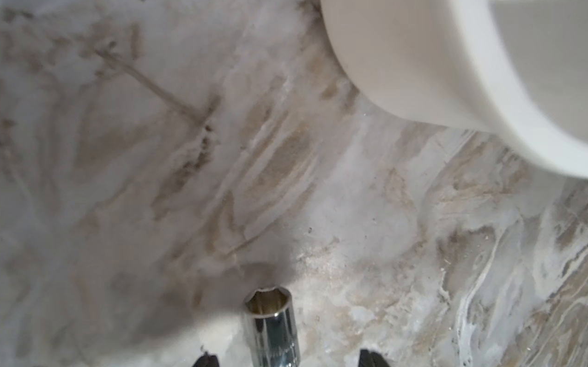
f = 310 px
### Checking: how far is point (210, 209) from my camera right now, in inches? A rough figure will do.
4 inches or so.

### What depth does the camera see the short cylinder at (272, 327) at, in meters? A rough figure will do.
Depth: 0.10 meters.

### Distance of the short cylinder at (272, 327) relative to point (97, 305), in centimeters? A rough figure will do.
It comes to 6 centimeters.

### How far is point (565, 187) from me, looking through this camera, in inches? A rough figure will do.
Roughly 6 inches from the viewpoint.

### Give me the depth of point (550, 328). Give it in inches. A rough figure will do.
Estimated at 7 inches.

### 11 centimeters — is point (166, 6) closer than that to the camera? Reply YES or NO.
YES.

